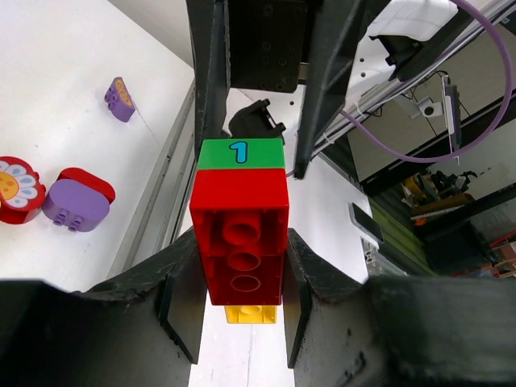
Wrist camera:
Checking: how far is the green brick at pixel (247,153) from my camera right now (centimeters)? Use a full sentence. Measured from the camera, the green brick at pixel (247,153) is 12 cm away.
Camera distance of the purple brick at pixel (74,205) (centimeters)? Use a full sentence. The distance between the lens and the purple brick at pixel (74,205) is 34 cm.
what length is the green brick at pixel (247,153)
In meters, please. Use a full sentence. At full length, the green brick at pixel (247,153) measures close to 0.03 m.
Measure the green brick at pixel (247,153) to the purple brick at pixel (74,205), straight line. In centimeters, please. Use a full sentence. distance from the green brick at pixel (247,153) to the purple brick at pixel (74,205) is roughly 29 cm
